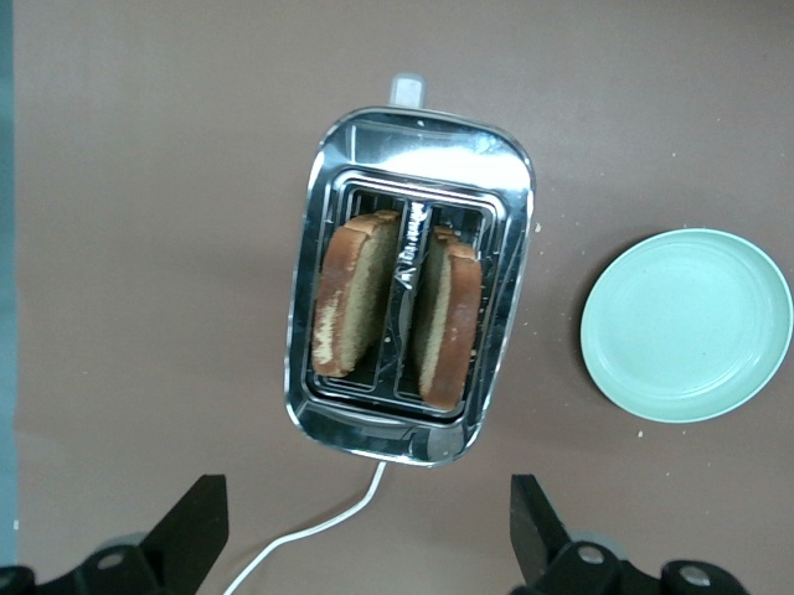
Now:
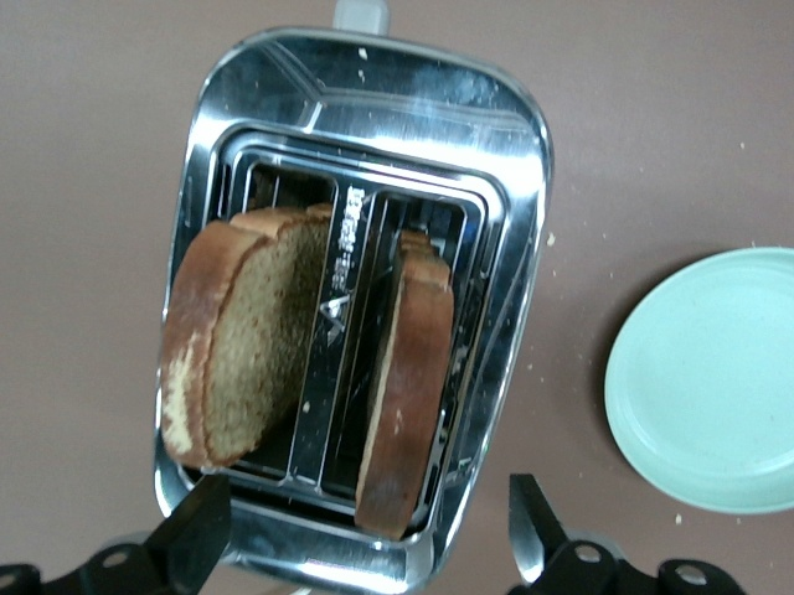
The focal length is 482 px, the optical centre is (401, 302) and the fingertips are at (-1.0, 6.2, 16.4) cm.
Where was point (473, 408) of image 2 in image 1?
[491, 335]
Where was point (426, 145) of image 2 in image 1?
[458, 175]
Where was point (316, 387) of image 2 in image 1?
[394, 327]
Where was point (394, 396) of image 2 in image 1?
[452, 320]
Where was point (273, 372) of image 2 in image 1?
[363, 320]
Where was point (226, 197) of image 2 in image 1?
[335, 210]
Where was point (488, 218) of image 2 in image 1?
[497, 218]
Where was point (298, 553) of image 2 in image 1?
[381, 437]
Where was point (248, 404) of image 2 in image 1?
[353, 338]
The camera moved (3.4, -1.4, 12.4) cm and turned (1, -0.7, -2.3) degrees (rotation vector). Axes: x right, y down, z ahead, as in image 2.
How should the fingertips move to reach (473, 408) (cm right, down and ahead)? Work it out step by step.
Match in image 1: (491, 335)
Lens distortion: small
With the camera's turn undone = (491, 335) rotated by (-1, 0.7, 2.3) degrees = (496, 347)
Disparity in y = 347 - 408 = -61 px
Pixels from centre = 347 - 302 = 45 px
Depth = (focal length * move down - pixels from centre * move ahead) / disparity = (482 * (-1.4) - 45 * 12.4) / (-61) = (-674.8 - 558) / (-61) = -1232.8 / (-61) = 20.2 cm
Right of the camera = (x - centre x) * depth / focal length = (473 - 401) * 20.2 / 482 = 3.0 cm
Down from the camera = (y - centre y) * depth / focal length = (408 - 302) * 20.2 / 482 = 4.4 cm
Offset = (right, down, depth) - fingertips = (3.0, 4.4, 20.2) - (-1.0, 6.2, 16.4) = (4.0, -1.8, 3.8) cm
Is that point where the fingertips would close? no
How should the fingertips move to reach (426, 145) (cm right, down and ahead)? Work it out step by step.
Match in image 1: (458, 175)
Lens distortion: small
With the camera's turn undone = (458, 175) rotated by (-1, 0.7, 2.3) degrees = (469, 186)
Disparity in x = 469 - 426 = 43 px
Pixels from centre = 469 - 401 = 68 px
Depth = (focal length * move right - pixels from centre * move ahead) / disparity = (482 * 3.4 - 68 * 12.4) / 43 = (1638.8 - 843.2) / 43 = 795.6 / 43 = 18.5 cm
Right of the camera = (x - centre x) * depth / focal length = (426 - 401) * 18.5 / 482 = 1.0 cm
Down from the camera = (y - centre y) * depth / focal length = (145 - 302) * 18.5 / 482 = -6.0 cm
Offset = (right, down, depth) - fingertips = (1.0, -6.0, 18.5) - (-1.0, 6.2, 16.4) = (2.0, -12.2, 2.1) cm
Is that point where the fingertips would close? no
